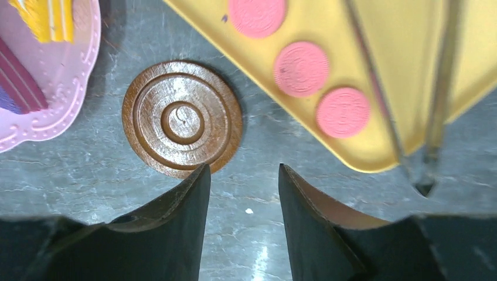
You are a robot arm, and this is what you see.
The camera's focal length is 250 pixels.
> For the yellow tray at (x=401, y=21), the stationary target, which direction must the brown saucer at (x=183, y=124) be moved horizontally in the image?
Right.
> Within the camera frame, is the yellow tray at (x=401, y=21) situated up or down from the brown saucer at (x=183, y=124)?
Up.
